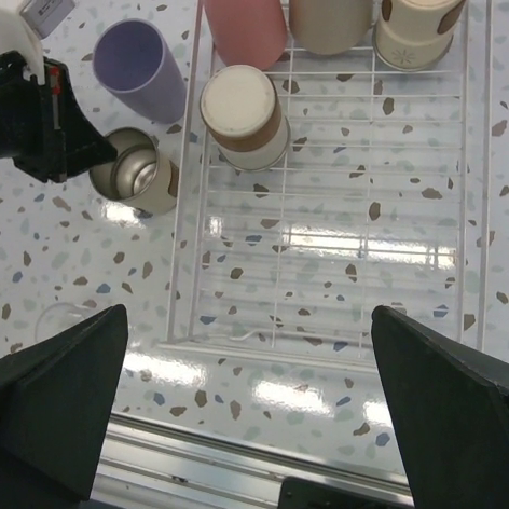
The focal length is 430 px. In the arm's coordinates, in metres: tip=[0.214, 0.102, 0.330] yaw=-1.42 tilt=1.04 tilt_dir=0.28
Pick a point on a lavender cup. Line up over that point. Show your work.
Lavender cup: pixel (134, 65)
Spot straight below the gripper: (311, 324)
Gap right in the image ≈ -0.182 m
Gap up in the image ≈ 0.280 m
Image right, in the arm's axes = (cos(yaw), sin(yaw)) = (cos(-1.42), sin(-1.42)) = (0.150, -0.989)
Image up, in the arm's axes = (-sin(yaw), cos(yaw)) = (0.989, 0.150)
Move = gap right * image right + gap up * image up = -0.182 * (0.150, -0.989) + 0.280 * (0.989, 0.150) = (0.250, 0.222) m
Goal = tip + move = (0.214, 0.102) + (0.250, 0.222) = (0.464, 0.324) m
Distance to move = sqrt(0.250^2 + 0.222^2) = 0.334 m
Lined up to begin with (within 0.02 m)? 0.334 >= 0.02, so no
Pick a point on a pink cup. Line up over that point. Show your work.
Pink cup: pixel (249, 29)
Spot straight below the gripper: (311, 324)
Gap right in the image ≈ -0.043 m
Gap up in the image ≈ 0.268 m
Image right, in the arm's axes = (cos(yaw), sin(yaw)) = (cos(-1.42), sin(-1.42)) = (0.150, -0.989)
Image up, in the arm's axes = (-sin(yaw), cos(yaw)) = (0.989, 0.150)
Move = gap right * image right + gap up * image up = -0.043 * (0.150, -0.989) + 0.268 * (0.989, 0.150) = (0.259, 0.083) m
Goal = tip + move = (0.214, 0.102) + (0.259, 0.083) = (0.473, 0.185) m
Distance to move = sqrt(0.259^2 + 0.083^2) = 0.272 m
Lined up to begin with (within 0.02 m)? 0.272 >= 0.02, so no
